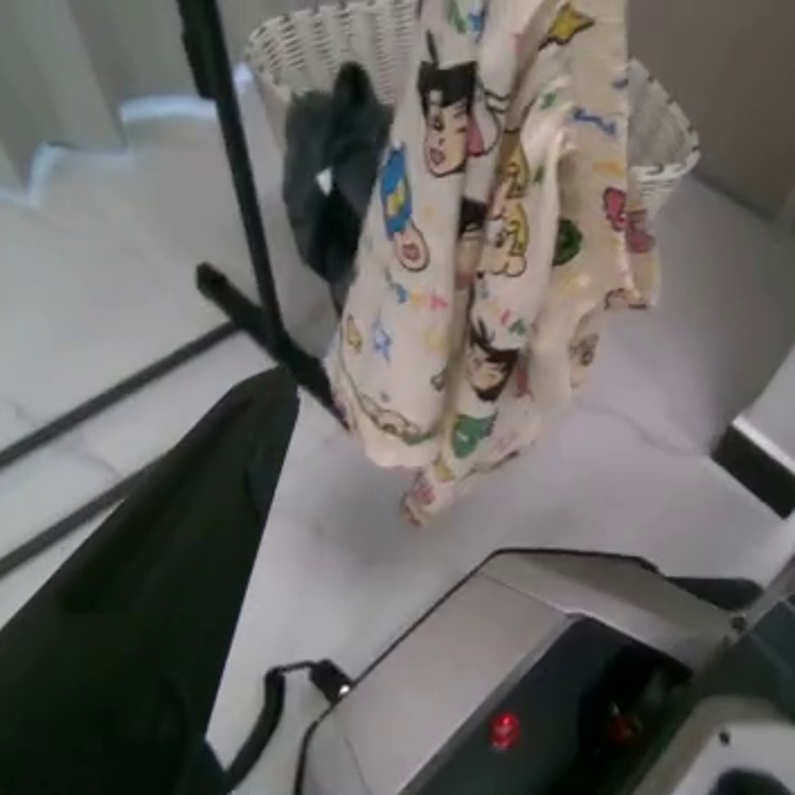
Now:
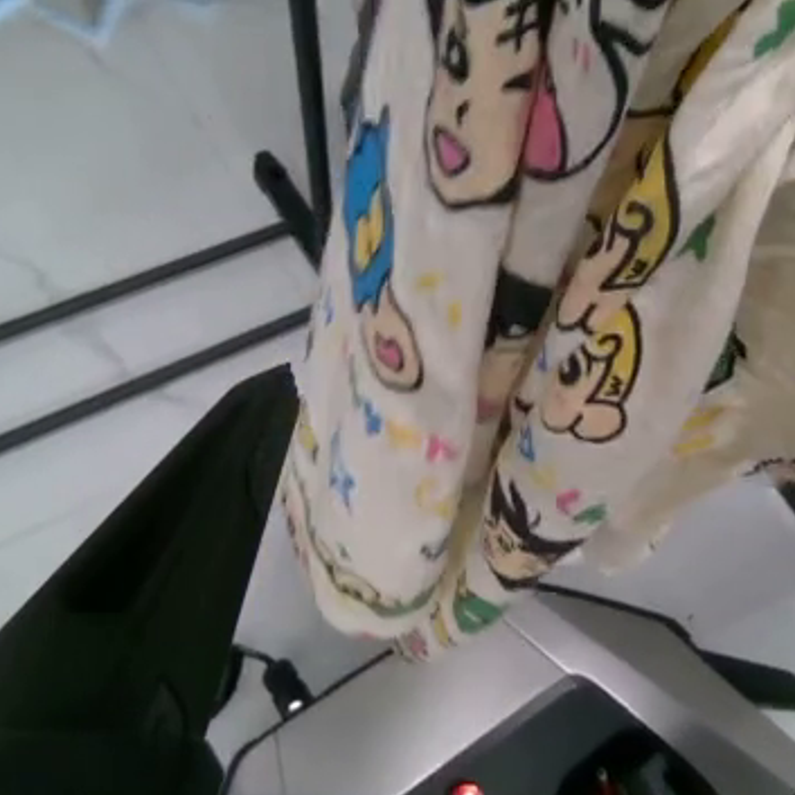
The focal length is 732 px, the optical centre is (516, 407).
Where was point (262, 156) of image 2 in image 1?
[202, 267]
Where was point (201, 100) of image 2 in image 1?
[135, 232]
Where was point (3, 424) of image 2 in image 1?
[14, 542]
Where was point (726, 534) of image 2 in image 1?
[674, 503]
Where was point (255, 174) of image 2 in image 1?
[198, 284]
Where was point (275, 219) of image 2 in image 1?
[224, 319]
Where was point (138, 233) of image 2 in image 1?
[103, 354]
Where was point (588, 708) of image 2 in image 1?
[588, 638]
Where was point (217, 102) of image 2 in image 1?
[150, 232]
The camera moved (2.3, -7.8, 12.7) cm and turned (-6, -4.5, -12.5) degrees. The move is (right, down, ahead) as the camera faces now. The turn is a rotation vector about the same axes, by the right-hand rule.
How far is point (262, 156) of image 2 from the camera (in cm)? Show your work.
Same point in image 1: (202, 267)
Lens distortion: small
Corrected for the turn = (202, 267) rotated by (6, 4.5, 12.5) degrees = (305, 132)
Disparity in x = 305 - 262 = 43 px
Pixels from centre = 305 - 516 = -211 px
Depth = (focal length × move right - pixels from centre × move ahead) / disparity = (732 × 2.3 - (-211) × 12.7) / 43 = (1683.6 - (-2679.7)) / 43 = 4363.3 / 43 = 101.5 cm
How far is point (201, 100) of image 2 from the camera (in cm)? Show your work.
Same point in image 1: (135, 232)
Lens distortion: small
Corrected for the turn = (135, 232) rotated by (6, 4.5, 12.5) degrees = (247, 83)
Disparity in x = 247 - 201 = 46 px
Pixels from centre = 247 - 516 = -269 px
Depth = (focal length × move right - pixels from centre × move ahead) / disparity = (732 × 2.3 - (-269) × 12.7) / 46 = (1683.6 - (-3416.3)) / 46 = 5099.9 / 46 = 110.9 cm
